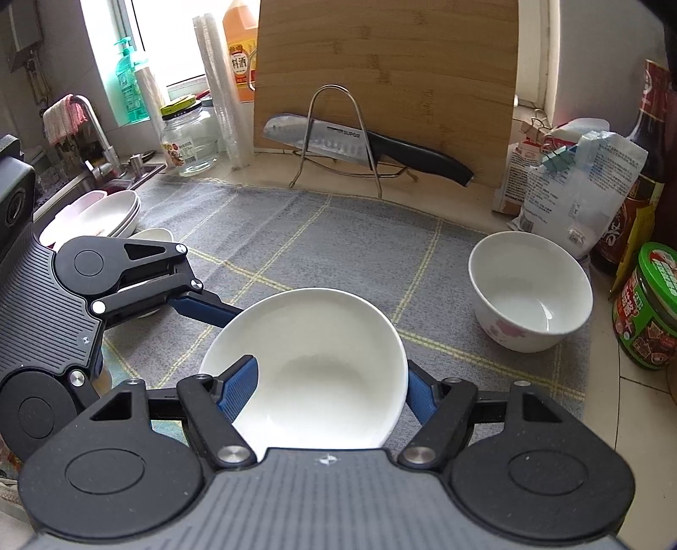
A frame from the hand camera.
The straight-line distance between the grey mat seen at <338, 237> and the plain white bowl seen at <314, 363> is 8.2 inches.
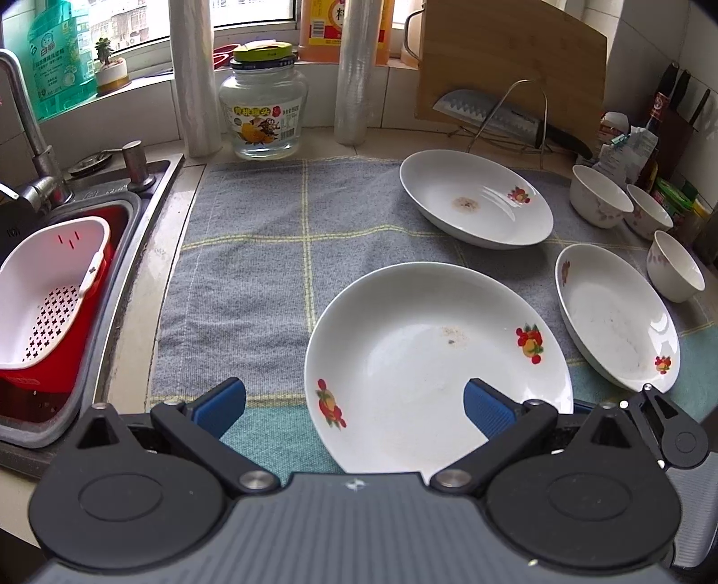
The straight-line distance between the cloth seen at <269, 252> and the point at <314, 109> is 11.8 inches.
